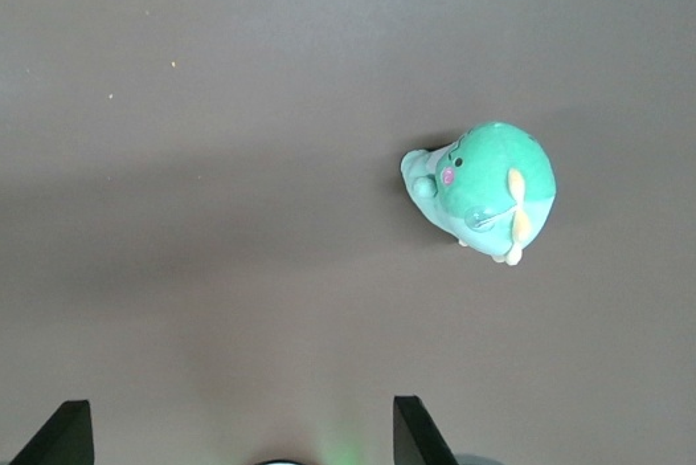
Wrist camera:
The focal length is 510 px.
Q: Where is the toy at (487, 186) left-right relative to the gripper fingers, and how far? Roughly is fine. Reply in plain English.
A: 20 cm right to line up with the toy at (487, 186).
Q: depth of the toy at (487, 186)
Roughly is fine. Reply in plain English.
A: The depth is 44 cm.
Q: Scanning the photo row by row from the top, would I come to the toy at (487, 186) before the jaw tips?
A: Yes.
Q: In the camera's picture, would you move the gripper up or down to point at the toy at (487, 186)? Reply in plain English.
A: The answer is up.
